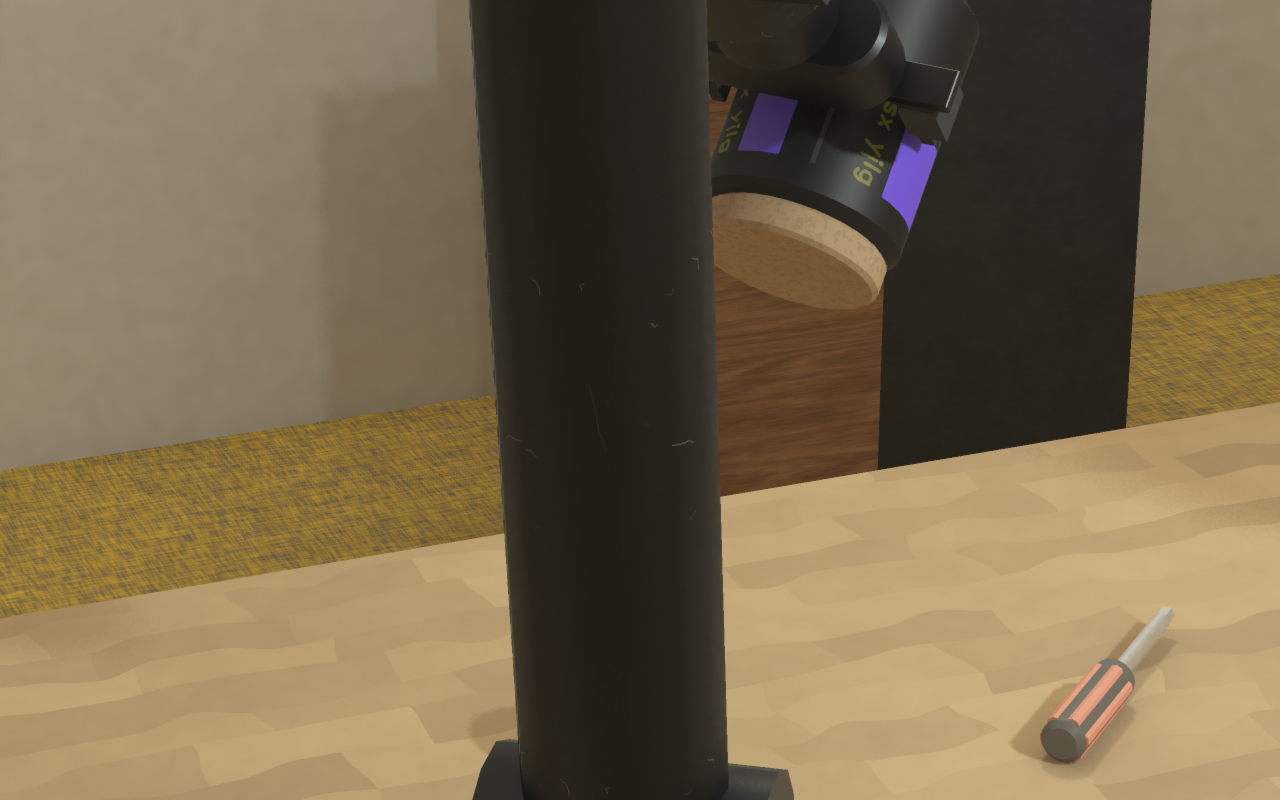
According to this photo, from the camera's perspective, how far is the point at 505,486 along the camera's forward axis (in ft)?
3.85

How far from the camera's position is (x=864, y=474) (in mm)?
2062

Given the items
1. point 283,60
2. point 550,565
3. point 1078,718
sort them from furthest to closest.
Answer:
point 283,60 → point 1078,718 → point 550,565

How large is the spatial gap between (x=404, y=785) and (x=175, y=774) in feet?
0.35

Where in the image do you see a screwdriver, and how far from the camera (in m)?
[1098,697], 1.765 m

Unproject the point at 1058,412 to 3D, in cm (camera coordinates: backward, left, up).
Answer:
(-402.7, -45.2, -1.4)

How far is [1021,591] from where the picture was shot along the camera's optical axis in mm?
1924

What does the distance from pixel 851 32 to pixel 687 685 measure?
0.36 m

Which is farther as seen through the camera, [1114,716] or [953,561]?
[953,561]

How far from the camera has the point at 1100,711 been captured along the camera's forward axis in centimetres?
176.1

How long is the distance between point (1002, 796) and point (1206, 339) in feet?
10.04

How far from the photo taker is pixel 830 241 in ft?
4.95

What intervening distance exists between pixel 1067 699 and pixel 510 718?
0.27 meters

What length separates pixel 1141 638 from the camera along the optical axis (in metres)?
1.84

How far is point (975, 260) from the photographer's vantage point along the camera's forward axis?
3914mm

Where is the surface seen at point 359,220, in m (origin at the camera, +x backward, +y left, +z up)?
(-4.382, 0.330, 0.211)

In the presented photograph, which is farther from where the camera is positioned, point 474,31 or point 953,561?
point 953,561

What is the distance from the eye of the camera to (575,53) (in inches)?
41.91
